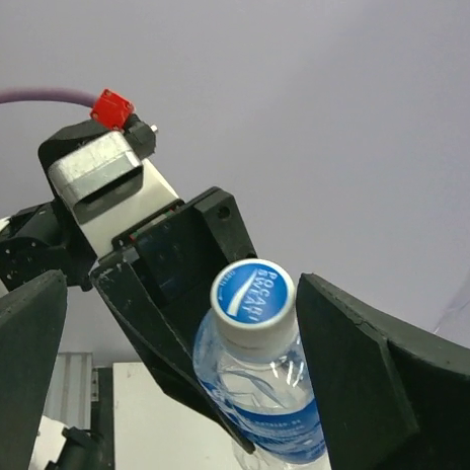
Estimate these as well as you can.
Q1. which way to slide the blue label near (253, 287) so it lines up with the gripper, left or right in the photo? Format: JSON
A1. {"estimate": "left"}

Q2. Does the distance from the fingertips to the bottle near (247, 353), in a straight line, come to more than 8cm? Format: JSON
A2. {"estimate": false}

